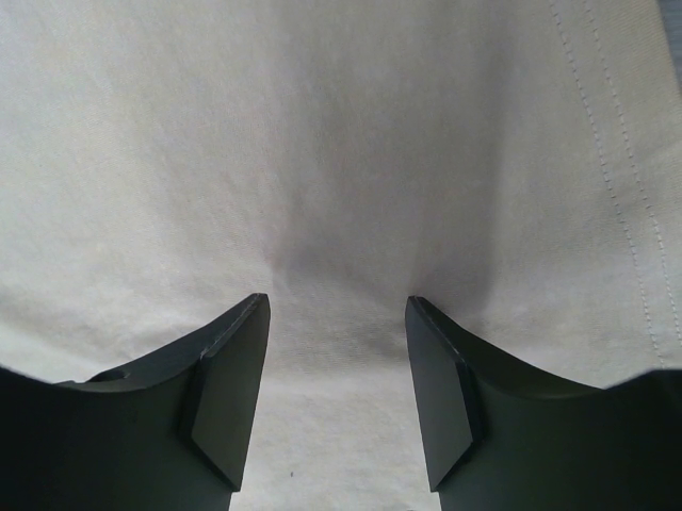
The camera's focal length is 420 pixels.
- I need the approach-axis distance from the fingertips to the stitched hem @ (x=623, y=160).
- ~0.5 inches.
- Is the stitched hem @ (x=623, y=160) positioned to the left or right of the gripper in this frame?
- Right.
